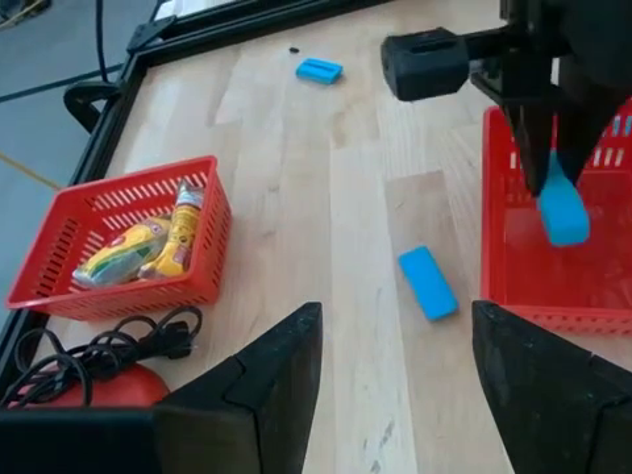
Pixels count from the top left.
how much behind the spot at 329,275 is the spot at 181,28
28.4 centimeters
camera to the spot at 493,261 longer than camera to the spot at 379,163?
nope
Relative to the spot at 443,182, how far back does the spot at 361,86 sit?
10.2 centimeters
